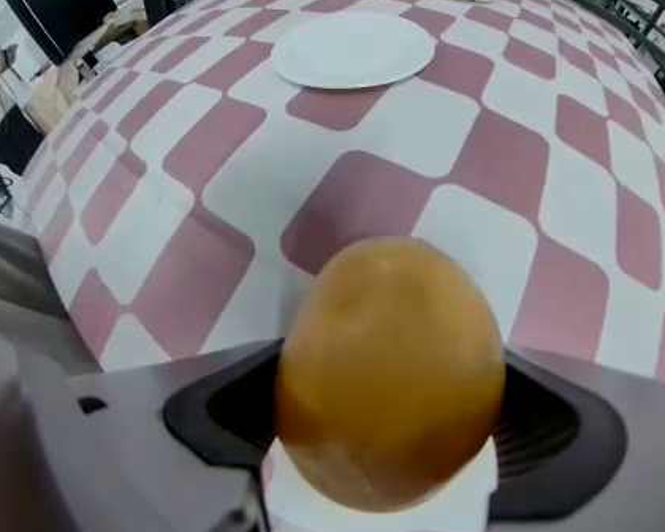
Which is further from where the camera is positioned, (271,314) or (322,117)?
(322,117)

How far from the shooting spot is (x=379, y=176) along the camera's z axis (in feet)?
0.446

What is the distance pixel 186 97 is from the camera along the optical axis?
188 millimetres

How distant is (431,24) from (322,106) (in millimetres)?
195

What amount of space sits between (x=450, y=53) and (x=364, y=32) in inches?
3.56

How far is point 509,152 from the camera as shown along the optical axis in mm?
126

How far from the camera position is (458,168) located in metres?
0.129

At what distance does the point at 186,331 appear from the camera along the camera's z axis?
13.2cm

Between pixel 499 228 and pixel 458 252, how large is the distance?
3.2 cm

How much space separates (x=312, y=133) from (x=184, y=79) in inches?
7.53

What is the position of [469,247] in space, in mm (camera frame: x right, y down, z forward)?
(75, -9, 118)

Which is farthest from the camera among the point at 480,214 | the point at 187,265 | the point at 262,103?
the point at 262,103

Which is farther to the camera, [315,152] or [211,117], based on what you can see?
[211,117]

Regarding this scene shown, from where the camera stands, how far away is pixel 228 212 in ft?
0.479

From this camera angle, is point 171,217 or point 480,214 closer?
point 480,214

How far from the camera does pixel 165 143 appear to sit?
173 mm

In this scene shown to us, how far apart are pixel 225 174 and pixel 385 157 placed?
108 mm

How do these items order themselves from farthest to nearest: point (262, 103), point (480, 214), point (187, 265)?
point (262, 103) > point (187, 265) > point (480, 214)

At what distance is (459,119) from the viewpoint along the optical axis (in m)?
0.138

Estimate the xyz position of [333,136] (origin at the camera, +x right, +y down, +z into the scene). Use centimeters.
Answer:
(-0.2, -8.7, 14.8)

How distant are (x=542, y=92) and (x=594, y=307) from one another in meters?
0.201

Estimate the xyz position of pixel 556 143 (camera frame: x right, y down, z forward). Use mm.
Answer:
(174, -93, 121)

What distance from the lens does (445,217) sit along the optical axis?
12.3 cm
